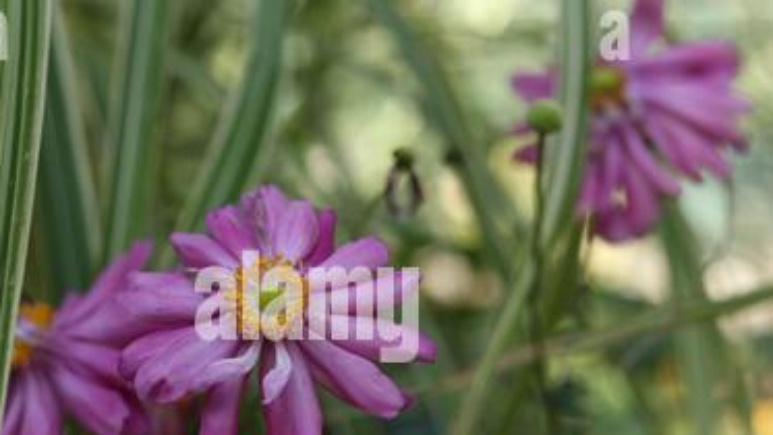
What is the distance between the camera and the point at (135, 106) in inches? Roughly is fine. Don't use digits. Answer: twenty-two inches
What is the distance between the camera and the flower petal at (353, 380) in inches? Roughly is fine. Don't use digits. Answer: eighteen inches
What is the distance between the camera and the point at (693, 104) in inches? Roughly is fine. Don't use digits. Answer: twenty-three inches
